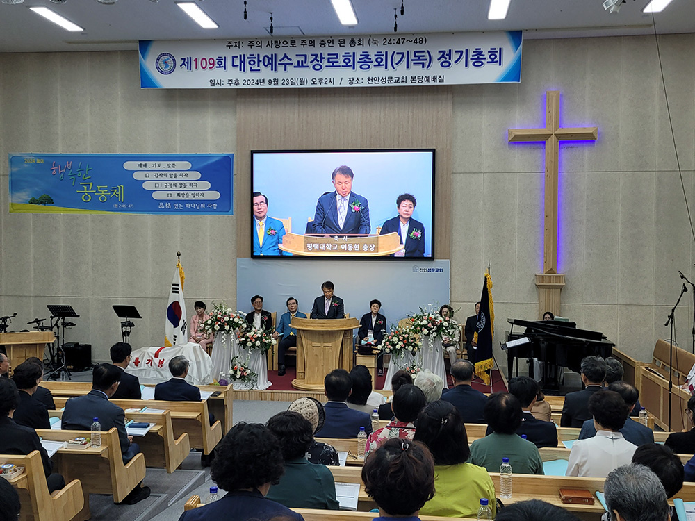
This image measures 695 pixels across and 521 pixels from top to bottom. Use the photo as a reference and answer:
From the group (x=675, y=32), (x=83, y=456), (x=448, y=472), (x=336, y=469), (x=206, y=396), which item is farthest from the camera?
(x=675, y=32)

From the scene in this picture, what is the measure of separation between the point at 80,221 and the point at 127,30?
10.8ft

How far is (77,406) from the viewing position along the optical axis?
4.30 m

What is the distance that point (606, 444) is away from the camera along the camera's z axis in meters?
3.29

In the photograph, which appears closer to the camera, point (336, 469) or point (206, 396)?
point (336, 469)

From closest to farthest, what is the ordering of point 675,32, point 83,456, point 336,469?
1. point 336,469
2. point 83,456
3. point 675,32

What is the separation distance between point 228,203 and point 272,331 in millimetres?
2355

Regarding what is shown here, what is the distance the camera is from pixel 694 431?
3.59m

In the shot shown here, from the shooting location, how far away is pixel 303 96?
32.8 ft

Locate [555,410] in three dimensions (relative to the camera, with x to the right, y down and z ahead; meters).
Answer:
(1.95, 1.41, 5.68)

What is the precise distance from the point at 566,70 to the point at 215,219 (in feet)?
20.3

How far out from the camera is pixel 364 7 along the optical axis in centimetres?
862

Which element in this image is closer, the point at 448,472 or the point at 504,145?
the point at 448,472

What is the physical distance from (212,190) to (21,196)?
3.37 metres

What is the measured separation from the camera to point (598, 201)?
9539mm

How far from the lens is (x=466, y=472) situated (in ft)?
8.73

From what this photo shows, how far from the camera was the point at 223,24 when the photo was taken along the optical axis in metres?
9.27

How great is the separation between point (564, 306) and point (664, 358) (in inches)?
62.4

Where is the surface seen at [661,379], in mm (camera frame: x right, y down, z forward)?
(3764, 1430, 7289)

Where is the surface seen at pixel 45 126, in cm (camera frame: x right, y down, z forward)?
(-522, -231, 1051)

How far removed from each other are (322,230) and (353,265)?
747 mm

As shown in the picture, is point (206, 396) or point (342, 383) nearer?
point (342, 383)

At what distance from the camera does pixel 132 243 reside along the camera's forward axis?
10.4m
